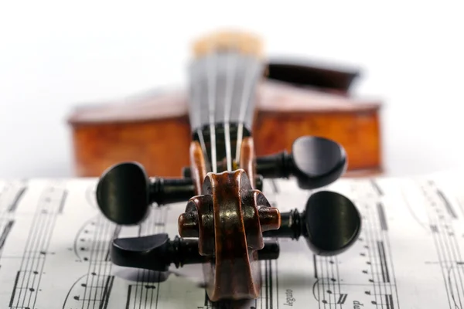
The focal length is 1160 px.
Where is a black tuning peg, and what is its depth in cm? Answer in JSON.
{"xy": [168, 252], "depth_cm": 46.5}
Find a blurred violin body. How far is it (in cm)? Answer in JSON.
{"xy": [273, 121], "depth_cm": 63.6}
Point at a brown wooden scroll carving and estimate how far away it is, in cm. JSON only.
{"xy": [230, 232], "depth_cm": 42.0}
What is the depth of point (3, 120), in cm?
81.7
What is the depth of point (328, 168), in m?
0.494
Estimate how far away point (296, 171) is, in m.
0.498
